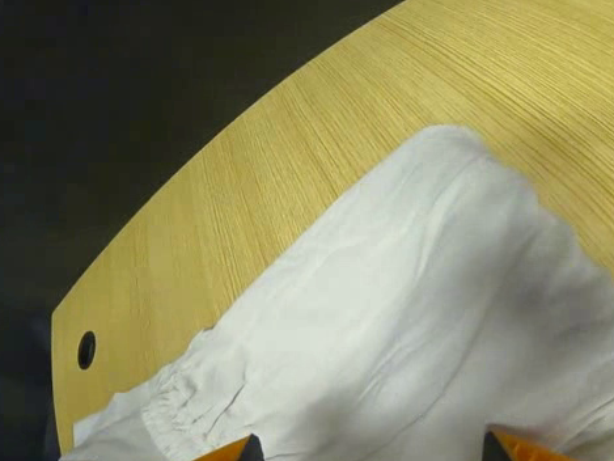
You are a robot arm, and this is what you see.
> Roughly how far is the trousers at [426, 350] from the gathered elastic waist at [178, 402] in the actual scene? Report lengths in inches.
6.9 inches
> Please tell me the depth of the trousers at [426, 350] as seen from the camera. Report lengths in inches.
7.3 inches
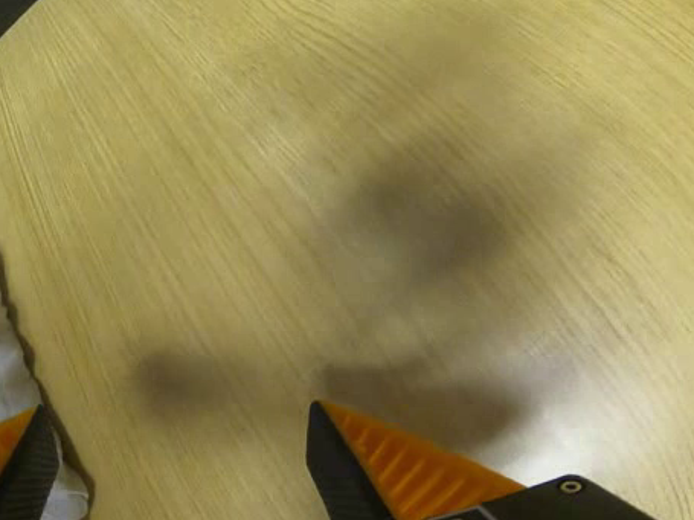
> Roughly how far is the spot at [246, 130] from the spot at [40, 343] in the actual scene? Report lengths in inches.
7.7 inches
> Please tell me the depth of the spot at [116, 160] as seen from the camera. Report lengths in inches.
10.8 inches
